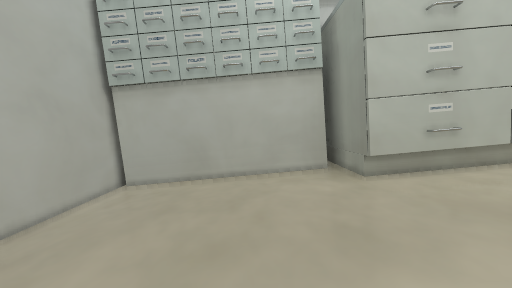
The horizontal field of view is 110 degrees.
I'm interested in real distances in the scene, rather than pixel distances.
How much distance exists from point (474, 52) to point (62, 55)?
1.695 m

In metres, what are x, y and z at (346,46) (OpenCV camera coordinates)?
(0.433, -0.466, 0.871)

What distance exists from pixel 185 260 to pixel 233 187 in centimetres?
46.0

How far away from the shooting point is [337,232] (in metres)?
0.430

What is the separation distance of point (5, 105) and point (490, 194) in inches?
59.93

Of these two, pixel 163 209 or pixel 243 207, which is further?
pixel 163 209

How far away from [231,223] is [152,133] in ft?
2.472

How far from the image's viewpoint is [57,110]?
72.7 centimetres

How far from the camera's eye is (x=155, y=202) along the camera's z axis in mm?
735

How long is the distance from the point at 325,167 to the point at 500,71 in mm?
794

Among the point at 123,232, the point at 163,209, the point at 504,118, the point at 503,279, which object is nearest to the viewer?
the point at 503,279

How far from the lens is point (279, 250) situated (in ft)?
1.267

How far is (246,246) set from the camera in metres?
0.409

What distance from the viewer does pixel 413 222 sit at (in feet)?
1.453

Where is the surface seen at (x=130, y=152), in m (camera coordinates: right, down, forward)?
(-0.696, 0.047, 1.011)

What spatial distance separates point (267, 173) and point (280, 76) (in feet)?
1.763

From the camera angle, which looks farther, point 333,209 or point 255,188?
point 255,188

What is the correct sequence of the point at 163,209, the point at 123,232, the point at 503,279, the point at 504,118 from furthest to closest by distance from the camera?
the point at 504,118
the point at 163,209
the point at 123,232
the point at 503,279

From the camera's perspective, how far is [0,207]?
54.4cm

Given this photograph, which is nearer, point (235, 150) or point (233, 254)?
point (233, 254)

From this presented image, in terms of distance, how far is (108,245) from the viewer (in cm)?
46.2

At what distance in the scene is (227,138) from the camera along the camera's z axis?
1010 mm

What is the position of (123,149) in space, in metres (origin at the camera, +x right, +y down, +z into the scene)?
(-0.733, 0.030, 1.009)
